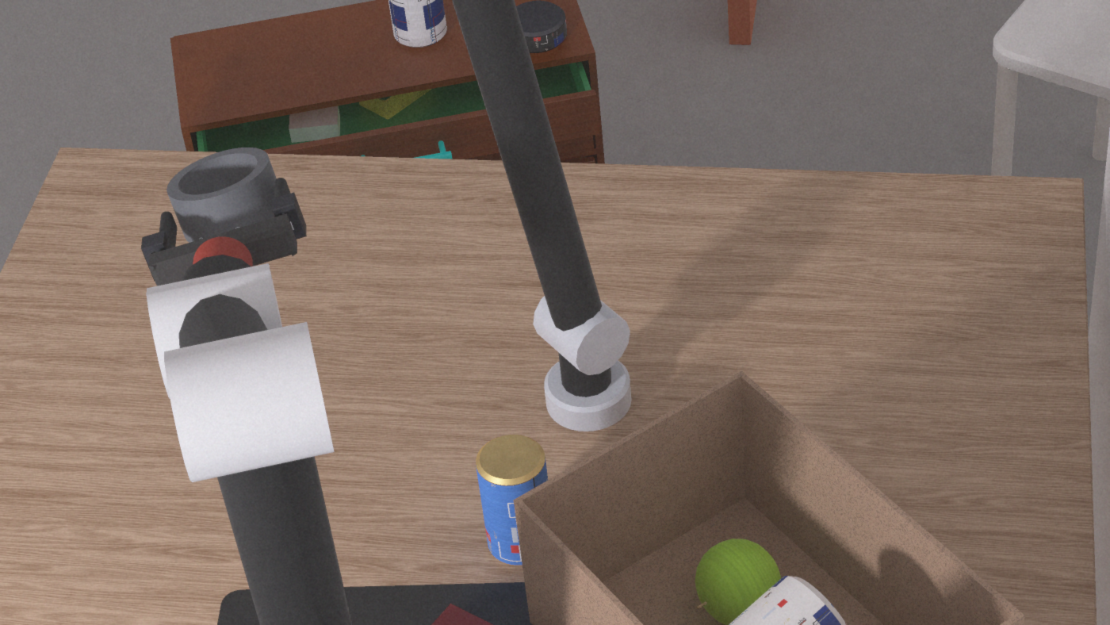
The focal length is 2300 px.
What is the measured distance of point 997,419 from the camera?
91.49 inches

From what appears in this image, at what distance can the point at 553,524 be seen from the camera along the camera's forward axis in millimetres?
2109

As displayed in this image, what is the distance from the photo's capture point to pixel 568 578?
203.4 centimetres

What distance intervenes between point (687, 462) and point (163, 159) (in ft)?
2.90

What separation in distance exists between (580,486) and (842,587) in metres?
0.28

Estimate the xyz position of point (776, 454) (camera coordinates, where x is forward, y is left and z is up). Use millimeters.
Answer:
(2166, -208, -133)

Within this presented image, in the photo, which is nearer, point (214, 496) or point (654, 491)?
point (654, 491)

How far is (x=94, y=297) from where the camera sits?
257.6cm

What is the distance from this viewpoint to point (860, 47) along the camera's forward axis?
3875mm

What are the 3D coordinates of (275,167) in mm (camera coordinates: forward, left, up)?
(2721, 330, 171)

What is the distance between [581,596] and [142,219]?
2.924 feet

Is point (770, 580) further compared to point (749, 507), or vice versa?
point (749, 507)

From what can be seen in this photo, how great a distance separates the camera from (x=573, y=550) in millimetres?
2149

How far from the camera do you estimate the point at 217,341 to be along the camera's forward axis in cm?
160.4

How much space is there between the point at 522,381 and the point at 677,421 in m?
0.32

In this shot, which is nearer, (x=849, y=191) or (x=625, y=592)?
(x=625, y=592)

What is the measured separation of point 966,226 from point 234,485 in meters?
1.15

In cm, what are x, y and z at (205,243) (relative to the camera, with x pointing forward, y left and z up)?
(198.5, 30.1, 5.9)

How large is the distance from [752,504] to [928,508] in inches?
6.70

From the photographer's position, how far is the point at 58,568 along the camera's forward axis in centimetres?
227.8

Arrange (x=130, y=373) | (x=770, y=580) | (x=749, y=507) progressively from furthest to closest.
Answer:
(x=130, y=373)
(x=749, y=507)
(x=770, y=580)

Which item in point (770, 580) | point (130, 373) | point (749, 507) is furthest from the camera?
point (130, 373)

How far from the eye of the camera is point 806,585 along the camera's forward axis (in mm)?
1960
